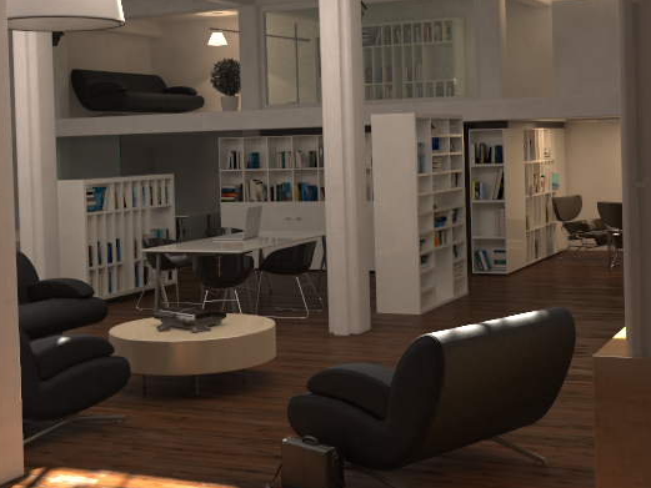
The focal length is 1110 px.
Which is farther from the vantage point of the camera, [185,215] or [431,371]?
[185,215]

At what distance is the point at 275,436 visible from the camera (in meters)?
8.99

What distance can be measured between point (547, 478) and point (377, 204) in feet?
25.4

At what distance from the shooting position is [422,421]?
22.8 feet

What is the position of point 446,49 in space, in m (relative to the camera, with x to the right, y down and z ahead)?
(2.15, -3.46, 19.47)

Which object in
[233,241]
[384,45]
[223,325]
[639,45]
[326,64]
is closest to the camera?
[639,45]

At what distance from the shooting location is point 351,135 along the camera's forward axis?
13323 millimetres

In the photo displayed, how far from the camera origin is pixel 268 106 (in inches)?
828

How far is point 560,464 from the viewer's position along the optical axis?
7.95 metres

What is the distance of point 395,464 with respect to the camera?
23.5ft

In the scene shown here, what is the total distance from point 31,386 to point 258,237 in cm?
812

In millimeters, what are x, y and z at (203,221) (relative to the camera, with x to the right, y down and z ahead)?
(-2908, -544, 26413)

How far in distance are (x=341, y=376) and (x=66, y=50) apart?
57.1 feet

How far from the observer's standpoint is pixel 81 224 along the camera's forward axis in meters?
16.2

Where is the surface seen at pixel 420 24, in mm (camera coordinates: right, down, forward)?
(1703, -3942, 19630)

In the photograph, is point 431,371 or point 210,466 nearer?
point 431,371

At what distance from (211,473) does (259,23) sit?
46.5ft

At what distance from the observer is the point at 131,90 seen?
81.4 ft

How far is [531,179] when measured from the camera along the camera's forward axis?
20163mm

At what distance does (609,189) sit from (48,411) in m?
15.7

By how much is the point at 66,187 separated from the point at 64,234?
681mm

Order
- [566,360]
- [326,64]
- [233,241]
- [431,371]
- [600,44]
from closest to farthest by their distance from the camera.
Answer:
[431,371] < [566,360] < [326,64] < [233,241] < [600,44]

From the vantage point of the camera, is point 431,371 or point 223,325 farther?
point 223,325
